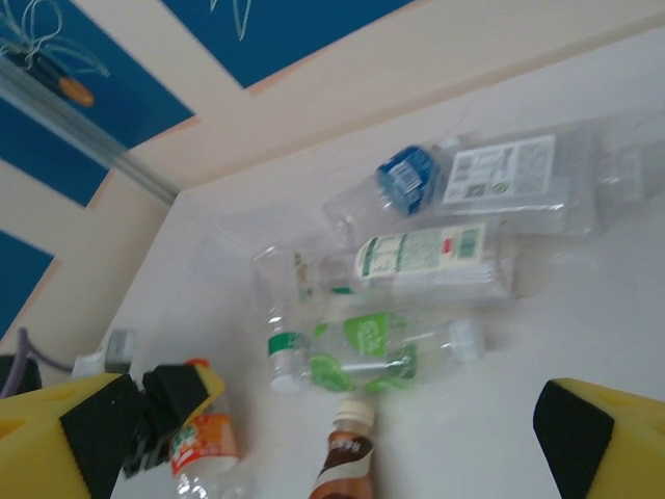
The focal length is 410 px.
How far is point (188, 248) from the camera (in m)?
0.72
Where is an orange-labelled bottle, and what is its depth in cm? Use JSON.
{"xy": [345, 478], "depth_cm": 29.1}
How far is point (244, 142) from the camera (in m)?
0.71
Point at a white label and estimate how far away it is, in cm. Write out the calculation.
Pixel: (511, 168)
Edges: (451, 173), (552, 164)
Apparent size = √((552 − 451)² + (173 − 164)²) = 101 px
Real size ≈ 8.2 cm
Distance = focal length × real size / apparent size = 410 × 8.2 / 101 = 33.3 cm
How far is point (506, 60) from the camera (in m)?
0.46
